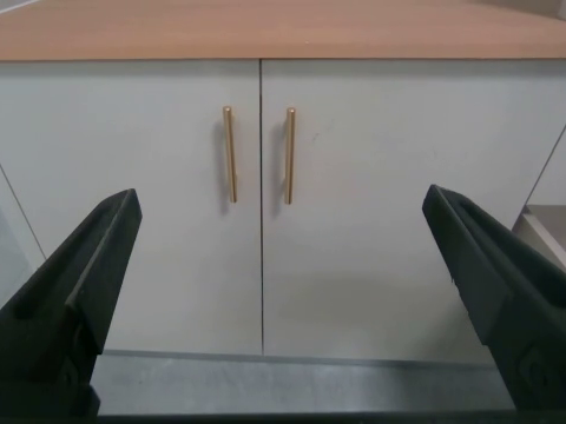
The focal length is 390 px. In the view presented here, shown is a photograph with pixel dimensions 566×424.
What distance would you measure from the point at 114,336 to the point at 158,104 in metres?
0.54

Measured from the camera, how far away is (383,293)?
701mm

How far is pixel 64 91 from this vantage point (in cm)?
46.2

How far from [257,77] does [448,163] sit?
0.914 ft

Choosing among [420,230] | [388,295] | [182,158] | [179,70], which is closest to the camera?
[179,70]

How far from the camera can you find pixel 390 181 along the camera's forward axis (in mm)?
550

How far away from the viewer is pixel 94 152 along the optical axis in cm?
51.5

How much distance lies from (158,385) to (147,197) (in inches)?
20.83

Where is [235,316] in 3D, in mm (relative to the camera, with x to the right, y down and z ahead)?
(-93, 201, 741)

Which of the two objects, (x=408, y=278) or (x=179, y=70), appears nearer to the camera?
(x=179, y=70)

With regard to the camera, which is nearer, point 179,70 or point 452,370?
point 179,70

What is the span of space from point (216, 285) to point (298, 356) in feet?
0.91

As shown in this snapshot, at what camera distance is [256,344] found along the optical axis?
0.80 metres

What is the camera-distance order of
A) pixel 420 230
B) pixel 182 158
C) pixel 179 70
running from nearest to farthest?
pixel 179 70 → pixel 182 158 → pixel 420 230

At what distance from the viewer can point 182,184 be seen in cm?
54.9

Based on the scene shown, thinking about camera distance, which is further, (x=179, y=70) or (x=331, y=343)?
(x=331, y=343)

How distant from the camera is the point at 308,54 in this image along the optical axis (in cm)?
43.2

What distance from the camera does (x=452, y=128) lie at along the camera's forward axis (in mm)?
501

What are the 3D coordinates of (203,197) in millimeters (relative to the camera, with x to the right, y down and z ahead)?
(-118, -22, 564)

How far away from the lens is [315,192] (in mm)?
561

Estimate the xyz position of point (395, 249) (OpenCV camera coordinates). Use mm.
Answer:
(179, 59, 633)

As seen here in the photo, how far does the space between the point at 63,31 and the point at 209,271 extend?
414 millimetres

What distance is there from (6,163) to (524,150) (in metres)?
0.71
